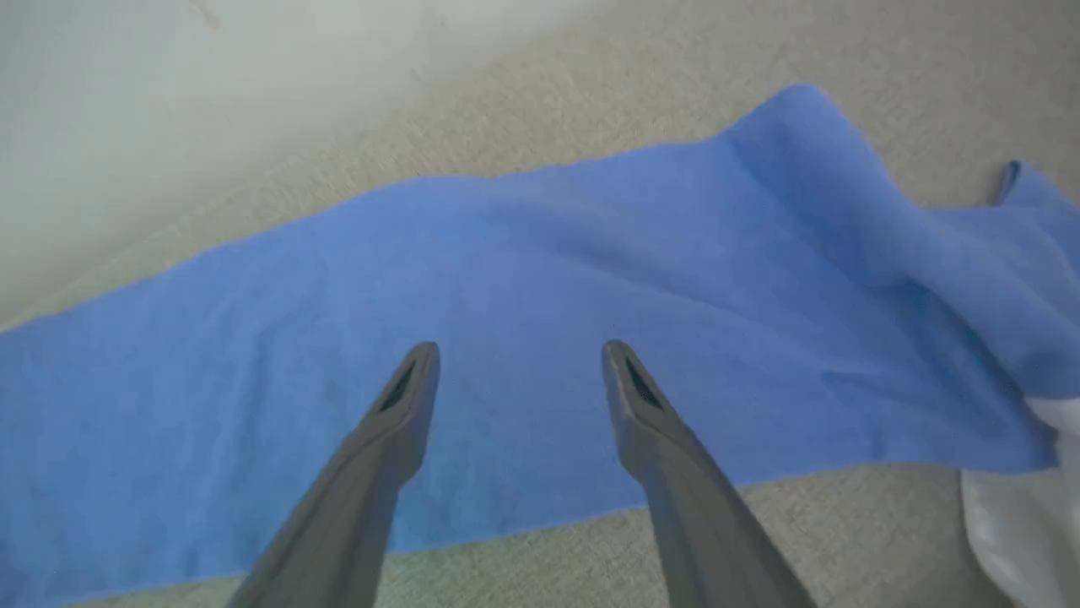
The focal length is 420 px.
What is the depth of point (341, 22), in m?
0.225
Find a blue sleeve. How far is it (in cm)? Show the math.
Pixel: (540, 254)
Endpoints: (507, 174), (556, 524)
Apparent size = √((556 - 507)² + (524 - 174)²) = 353 px
Real size ≈ 12.8 cm
Depth = focal length × real size / apparent size = 420 × 12.8 / 353 = 15.2 cm
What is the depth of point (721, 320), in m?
0.147
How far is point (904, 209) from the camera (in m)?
0.134
